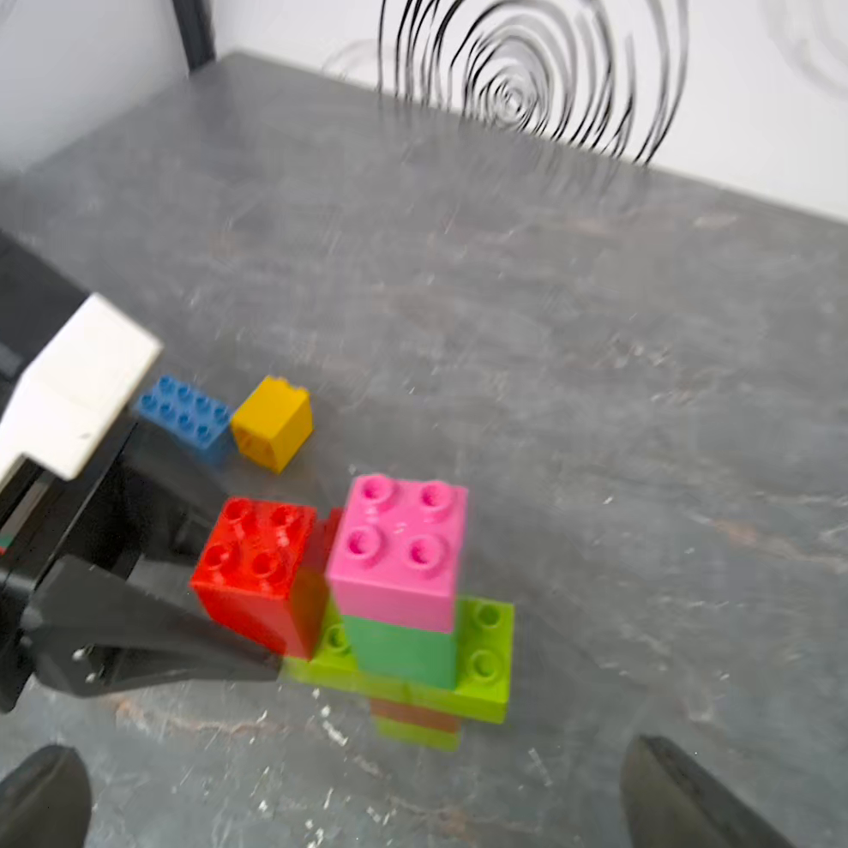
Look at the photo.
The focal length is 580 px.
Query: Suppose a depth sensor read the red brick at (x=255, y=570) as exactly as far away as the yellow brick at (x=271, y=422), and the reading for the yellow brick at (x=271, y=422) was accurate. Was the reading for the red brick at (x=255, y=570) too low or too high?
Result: Too high.
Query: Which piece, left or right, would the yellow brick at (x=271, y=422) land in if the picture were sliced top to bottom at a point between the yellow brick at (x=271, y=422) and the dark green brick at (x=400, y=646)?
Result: Left.
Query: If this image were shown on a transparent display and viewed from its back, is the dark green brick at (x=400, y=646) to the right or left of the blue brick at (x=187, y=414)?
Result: Left.
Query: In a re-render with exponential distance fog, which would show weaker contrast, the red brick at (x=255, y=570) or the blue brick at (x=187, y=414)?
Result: The blue brick.
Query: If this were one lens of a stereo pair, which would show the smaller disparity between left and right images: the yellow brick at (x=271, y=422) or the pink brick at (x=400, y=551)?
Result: The yellow brick.
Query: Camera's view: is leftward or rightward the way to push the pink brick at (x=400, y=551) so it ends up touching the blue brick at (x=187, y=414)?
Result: Leftward.
